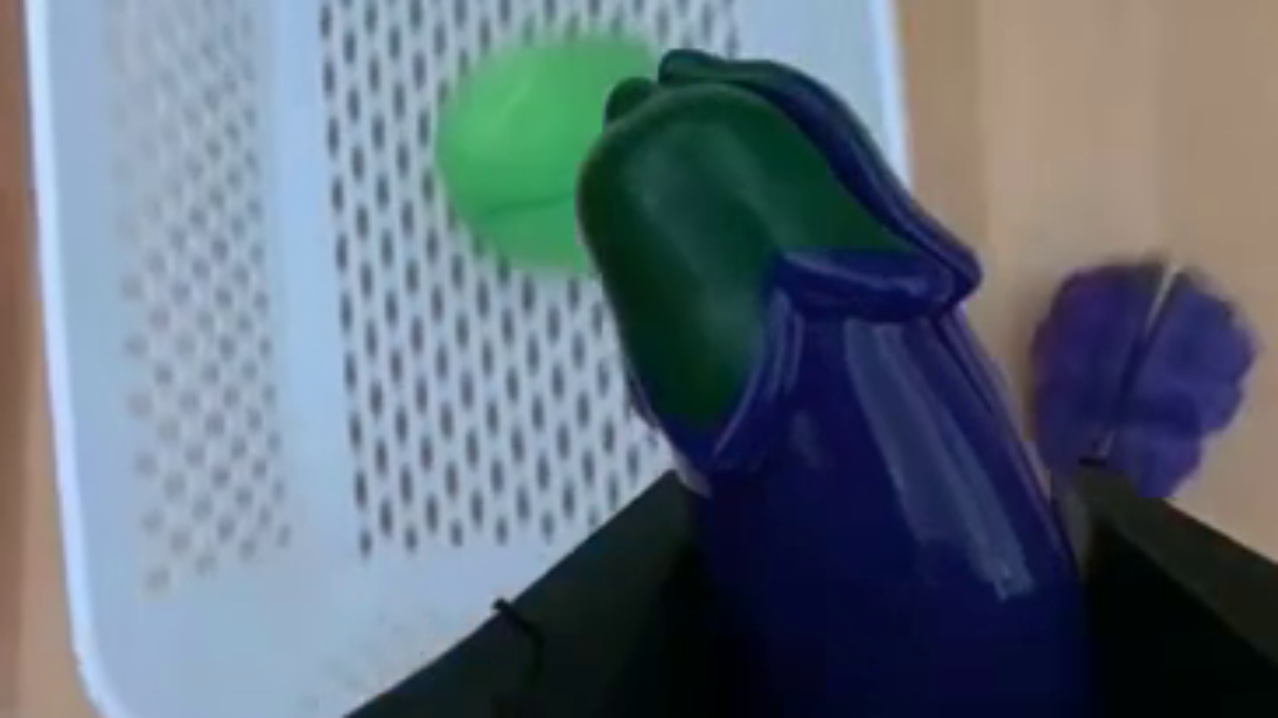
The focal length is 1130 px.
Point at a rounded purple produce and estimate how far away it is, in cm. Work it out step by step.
Location: (1146, 369)
Edge pixels: (1030, 344), (1239, 400)
Size in the image = √((1239 - 1030)² + (400 - 344)²) = 216 px
Physical size ≈ 4.7 cm
Depth = focal length × physical size / size in the image = 1130 × 4.7 / 216 = 24.6 cm
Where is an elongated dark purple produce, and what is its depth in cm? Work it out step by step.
Location: (842, 457)
Edge pixels: (701, 533), (1031, 454)
Size in the image = √((1031 - 701)² + (533 - 454)²) = 339 px
Physical size ≈ 2.6 cm
Depth = focal length × physical size / size in the image = 1130 × 2.6 / 339 = 8.7 cm
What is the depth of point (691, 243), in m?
0.085
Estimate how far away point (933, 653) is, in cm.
8.1
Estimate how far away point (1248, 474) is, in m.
0.288
